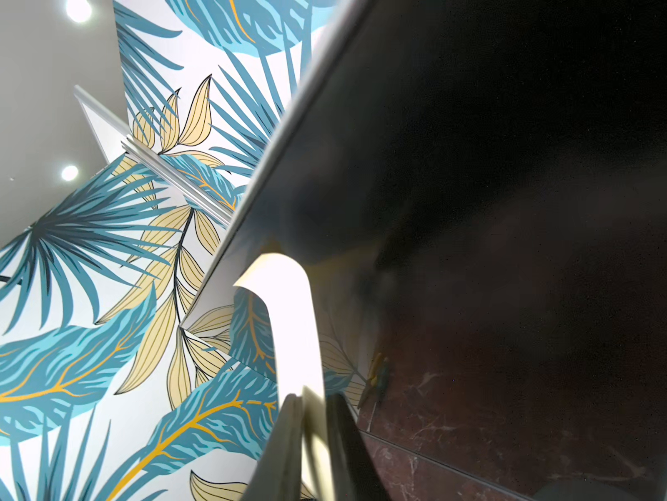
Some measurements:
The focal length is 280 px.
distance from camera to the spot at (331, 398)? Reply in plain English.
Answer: Roughly 8.8 cm from the viewpoint.
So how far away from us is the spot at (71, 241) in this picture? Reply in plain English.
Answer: The spot at (71, 241) sits about 61.6 cm away.
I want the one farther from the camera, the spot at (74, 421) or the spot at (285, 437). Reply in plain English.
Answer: My answer is the spot at (74, 421).
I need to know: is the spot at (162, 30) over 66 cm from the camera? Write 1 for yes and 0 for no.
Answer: 0
